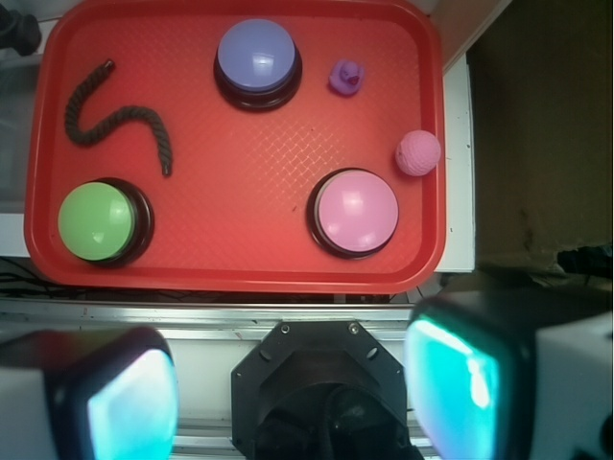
* **the green button at pixel (99, 222) or point (303, 114) farther away:** point (303, 114)
* **measured distance the green button at pixel (99, 222) to point (303, 114):** 20.7cm
* **d(point (308, 327), point (312, 149)):** 16.3cm
* **camera depth of point (459, 160):** 31.6cm
* **viewer distance to point (308, 327):** 27.2cm
* **point (312, 149) z-depth:** 29.9cm
* **depth at point (274, 215):** 29.5cm
* **measured depth of point (401, 39):** 30.7cm
